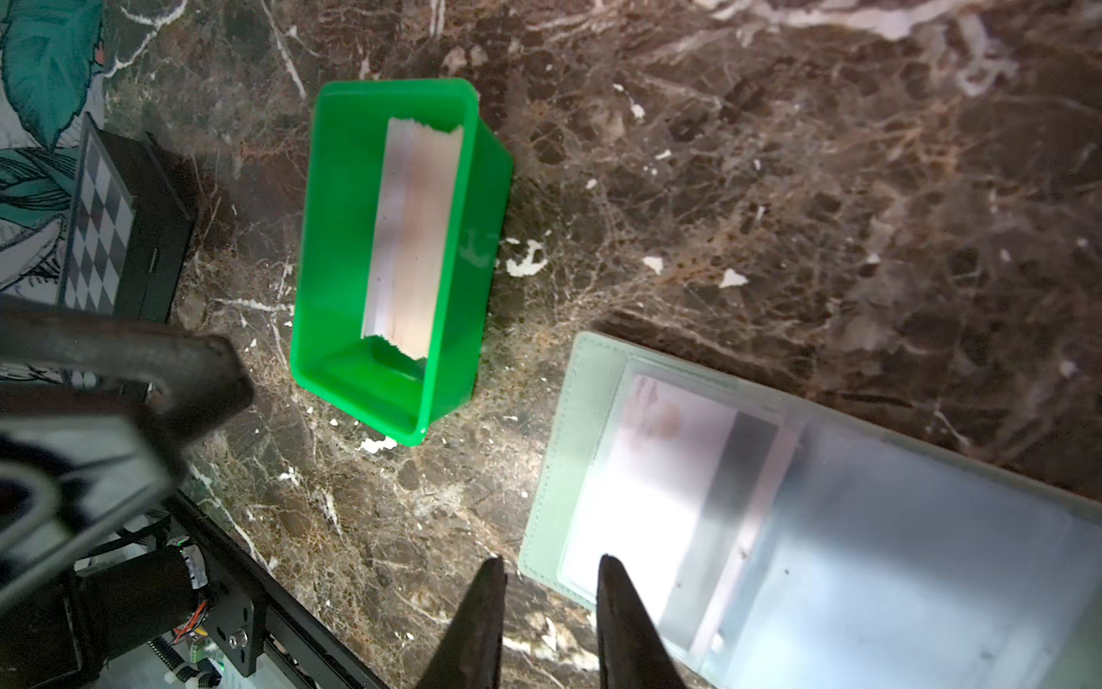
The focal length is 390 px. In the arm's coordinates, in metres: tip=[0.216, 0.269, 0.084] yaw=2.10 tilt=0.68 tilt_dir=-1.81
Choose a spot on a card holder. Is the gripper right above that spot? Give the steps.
Card holder: pixel (573, 454)
Where the gripper would land: (625, 494)
Error right in the image ~ -0.022 m
Error up in the image ~ 0.012 m
Image right, in the arm's axes = (cos(yaw), sin(yaw)) = (cos(2.10), sin(2.10)) = (-0.505, 0.863)
Image up, in the arm's axes = (-sin(yaw), cos(yaw)) = (-0.863, -0.505)
Move = error right * image right + error up * image up = -0.022 * (-0.505, 0.863) + 0.012 * (-0.863, -0.505) = (0.001, -0.025) m
Target = tip + move = (0.216, 0.269) + (0.001, -0.025) = (0.217, 0.244) m
Length of the move = sqrt(0.001**2 + (-0.025)**2) = 0.025 m
Lined up (within 0.02 m)? 0.025 >= 0.02, so no
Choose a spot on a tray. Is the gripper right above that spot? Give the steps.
Tray: pixel (310, 250)
Where the gripper would land: (625, 494)
Error right in the image ~ -0.145 m
Error up in the image ~ 0.097 m
Image right, in the arm's axes = (cos(yaw), sin(yaw)) = (cos(2.10), sin(2.10)) = (-0.505, 0.863)
Image up, in the arm's axes = (-sin(yaw), cos(yaw)) = (-0.863, -0.505)
Move = error right * image right + error up * image up = -0.145 * (-0.505, 0.863) + 0.097 * (-0.863, -0.505) = (-0.010, -0.174) m
Target = tip + move = (0.216, 0.269) + (-0.010, -0.174) = (0.206, 0.095) m
Length of the move = sqrt((-0.010)**2 + (-0.174)**2) = 0.174 m
Lined up (within 0.02 m)? 0.174 >= 0.02, so no
